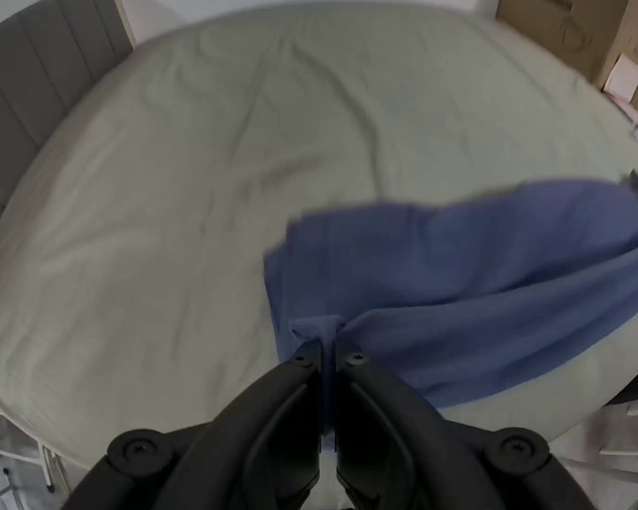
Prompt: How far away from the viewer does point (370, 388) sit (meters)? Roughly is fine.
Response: 0.08 m

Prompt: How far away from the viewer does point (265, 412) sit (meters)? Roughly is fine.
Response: 0.06 m

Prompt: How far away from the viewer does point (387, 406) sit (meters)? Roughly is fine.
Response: 0.07 m

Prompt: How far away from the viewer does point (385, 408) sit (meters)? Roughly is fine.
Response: 0.07 m

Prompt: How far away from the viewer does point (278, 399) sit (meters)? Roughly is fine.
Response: 0.07 m

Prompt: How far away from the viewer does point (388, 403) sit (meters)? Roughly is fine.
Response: 0.07 m

